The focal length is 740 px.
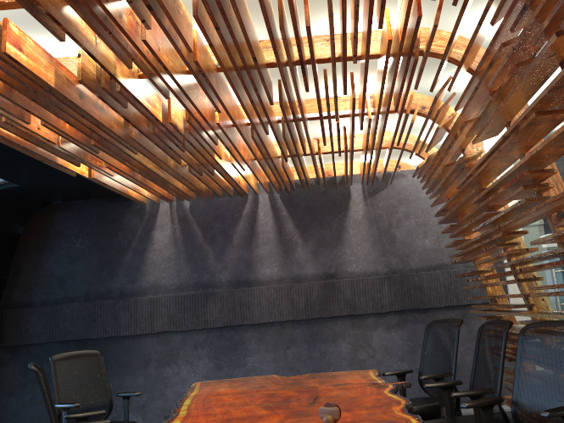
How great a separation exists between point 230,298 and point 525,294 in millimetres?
4963

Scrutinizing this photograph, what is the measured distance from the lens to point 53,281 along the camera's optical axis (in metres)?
10.1

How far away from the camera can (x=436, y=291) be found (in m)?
9.69

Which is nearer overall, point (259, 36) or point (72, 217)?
point (259, 36)

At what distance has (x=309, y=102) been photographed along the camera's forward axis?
676cm

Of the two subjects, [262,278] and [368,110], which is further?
[262,278]

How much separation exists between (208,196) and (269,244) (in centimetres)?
103

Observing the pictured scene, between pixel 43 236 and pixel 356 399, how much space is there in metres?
6.29

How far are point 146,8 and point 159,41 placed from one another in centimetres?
58

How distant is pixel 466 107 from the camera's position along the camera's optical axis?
5140mm

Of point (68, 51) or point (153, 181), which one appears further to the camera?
point (153, 181)

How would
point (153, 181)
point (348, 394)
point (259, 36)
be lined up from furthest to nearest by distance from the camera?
point (153, 181), point (259, 36), point (348, 394)

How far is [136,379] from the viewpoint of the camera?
9.91 metres

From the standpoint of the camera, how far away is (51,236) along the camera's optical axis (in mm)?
10223

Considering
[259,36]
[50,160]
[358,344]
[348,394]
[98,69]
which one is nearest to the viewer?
[98,69]

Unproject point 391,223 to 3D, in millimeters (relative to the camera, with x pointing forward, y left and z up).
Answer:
(9855, -1439, -155)

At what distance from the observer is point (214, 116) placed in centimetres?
625

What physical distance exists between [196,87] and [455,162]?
8.64ft

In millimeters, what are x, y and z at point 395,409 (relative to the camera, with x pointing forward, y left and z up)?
(4553, -671, -1141)

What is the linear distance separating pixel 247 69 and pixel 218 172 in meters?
3.54

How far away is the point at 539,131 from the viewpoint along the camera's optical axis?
4.22 meters

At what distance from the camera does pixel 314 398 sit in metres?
5.46

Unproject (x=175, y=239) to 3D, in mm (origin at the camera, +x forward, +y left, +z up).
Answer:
(10080, 1381, -346)
